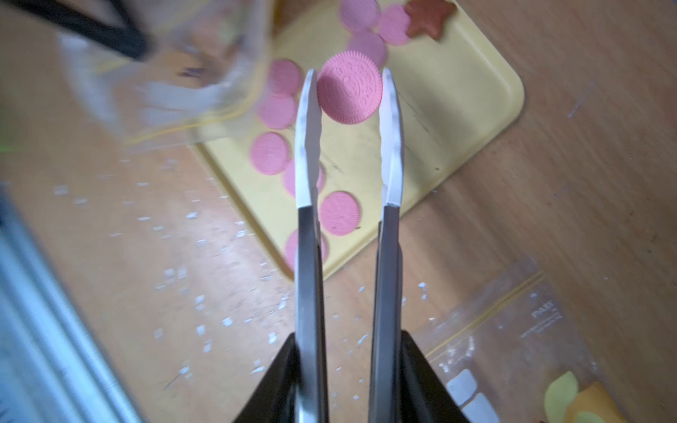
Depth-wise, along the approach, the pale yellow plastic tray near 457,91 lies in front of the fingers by 8.5 inches.
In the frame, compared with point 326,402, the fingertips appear higher.
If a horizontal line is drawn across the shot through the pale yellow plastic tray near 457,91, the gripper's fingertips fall below it.
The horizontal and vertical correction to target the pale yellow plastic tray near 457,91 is 4.7 inches to the right and 3.1 inches up.
